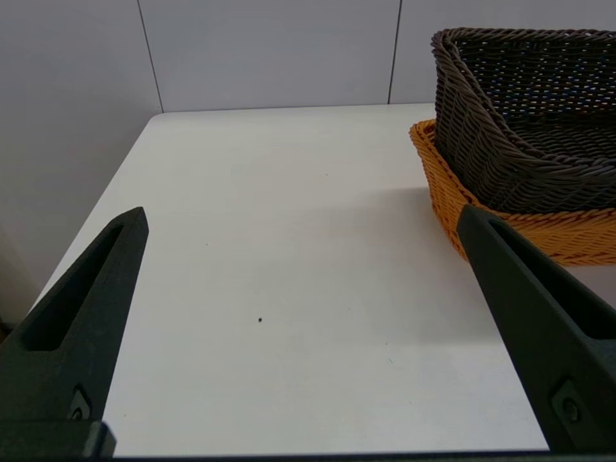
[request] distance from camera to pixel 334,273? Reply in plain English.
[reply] Relative to the camera, pixel 334,273 sits at a depth of 16.2 in.
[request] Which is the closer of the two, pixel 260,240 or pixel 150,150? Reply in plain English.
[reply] Between pixel 260,240 and pixel 150,150, the one closer to the camera is pixel 260,240.
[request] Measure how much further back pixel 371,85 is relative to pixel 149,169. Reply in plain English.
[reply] Along the viewing axis, pixel 371,85 lies beyond pixel 149,169 by 5.5 in.
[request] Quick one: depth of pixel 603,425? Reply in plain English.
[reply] In this image, the depth of pixel 603,425 is roughly 2.8 in.
